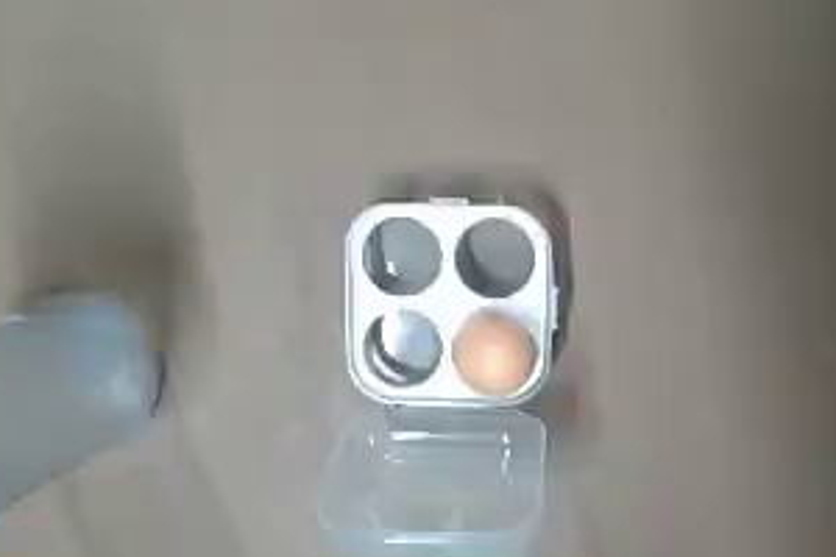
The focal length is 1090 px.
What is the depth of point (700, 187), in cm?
55.7
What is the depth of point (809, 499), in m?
0.585
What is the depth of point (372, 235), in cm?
54.6
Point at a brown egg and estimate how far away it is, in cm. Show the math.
Pixel: (491, 346)
Endpoints: (458, 337), (531, 374)
Size in pixels = √((531 - 458)² + (374 - 337)²) = 82 px
True size ≈ 4.0 cm
Distance from the camera = focal length · true size / size in pixels = 1090 · 4.0 / 82 = 53.2 cm
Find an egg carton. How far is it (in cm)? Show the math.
Pixel: (430, 263)
Endpoints: (347, 299), (556, 307)
Size in pixels = √((556 - 347)² + (307 - 299)²) = 209 px
True size ≈ 10.7 cm
Distance from the camera = focal length · true size / size in pixels = 1090 · 10.7 / 209 = 55.8 cm
